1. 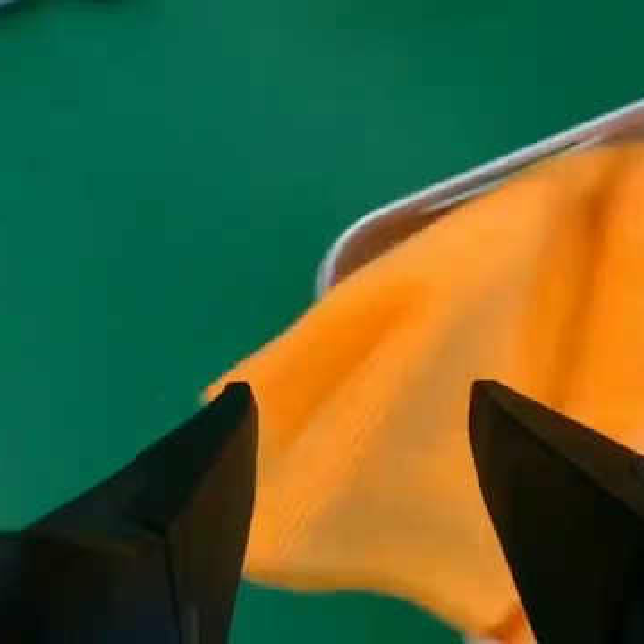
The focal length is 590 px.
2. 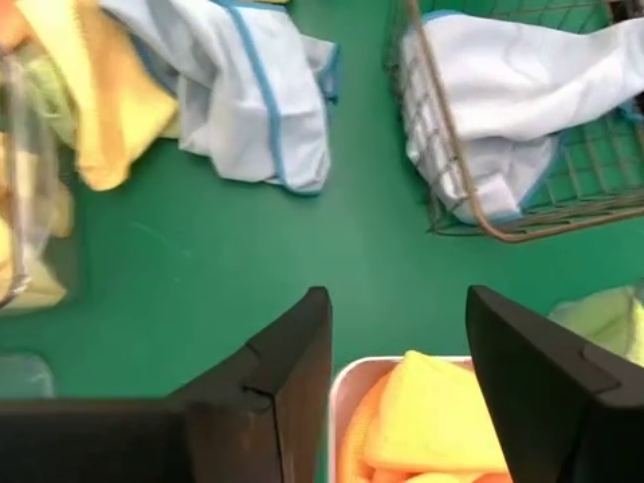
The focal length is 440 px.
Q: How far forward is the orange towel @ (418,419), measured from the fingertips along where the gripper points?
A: About 97 mm.
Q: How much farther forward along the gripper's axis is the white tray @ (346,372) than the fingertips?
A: About 118 mm.
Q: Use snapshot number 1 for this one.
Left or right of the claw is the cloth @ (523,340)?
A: Right.
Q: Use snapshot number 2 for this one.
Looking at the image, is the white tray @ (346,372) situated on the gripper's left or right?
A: Left.
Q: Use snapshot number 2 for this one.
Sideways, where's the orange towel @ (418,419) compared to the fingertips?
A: Right 23 mm.
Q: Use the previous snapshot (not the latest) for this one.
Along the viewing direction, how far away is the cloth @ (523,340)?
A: About 172 mm.
